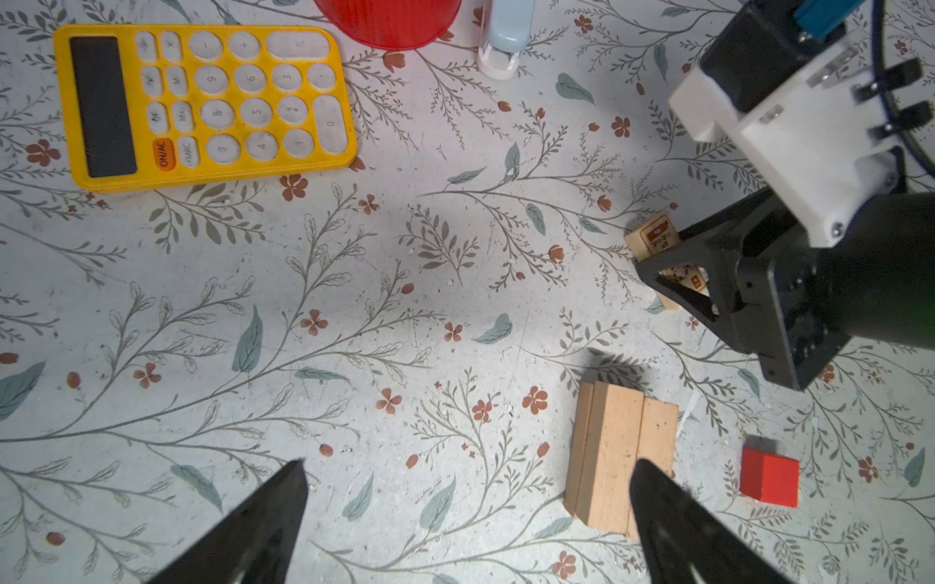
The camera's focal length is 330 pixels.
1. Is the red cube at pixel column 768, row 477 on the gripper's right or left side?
right
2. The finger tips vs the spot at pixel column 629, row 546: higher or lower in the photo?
higher
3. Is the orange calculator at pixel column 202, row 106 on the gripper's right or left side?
left
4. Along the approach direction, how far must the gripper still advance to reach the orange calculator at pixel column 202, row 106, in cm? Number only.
14.6
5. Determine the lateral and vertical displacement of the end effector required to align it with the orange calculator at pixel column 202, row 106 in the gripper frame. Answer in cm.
14.4 left; 9.3 up
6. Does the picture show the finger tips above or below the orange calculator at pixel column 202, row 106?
below
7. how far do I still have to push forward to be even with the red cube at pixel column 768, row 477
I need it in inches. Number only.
3.3
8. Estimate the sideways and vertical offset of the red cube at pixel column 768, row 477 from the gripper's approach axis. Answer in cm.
20.7 right; 11.7 down
